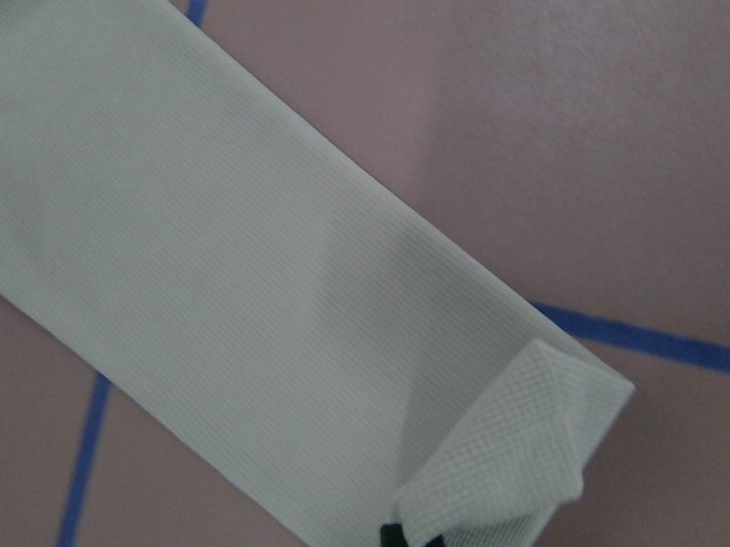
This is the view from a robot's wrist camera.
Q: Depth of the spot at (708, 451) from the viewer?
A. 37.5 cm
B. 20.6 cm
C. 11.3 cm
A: B.
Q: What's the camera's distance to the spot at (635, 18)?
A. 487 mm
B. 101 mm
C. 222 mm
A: C.
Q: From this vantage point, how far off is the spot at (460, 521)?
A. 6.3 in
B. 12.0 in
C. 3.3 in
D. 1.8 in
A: A.
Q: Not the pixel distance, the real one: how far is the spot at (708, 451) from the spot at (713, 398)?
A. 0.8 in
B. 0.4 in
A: A.
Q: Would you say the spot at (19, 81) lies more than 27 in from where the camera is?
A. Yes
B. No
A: B.
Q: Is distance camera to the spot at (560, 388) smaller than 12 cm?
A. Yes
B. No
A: B.
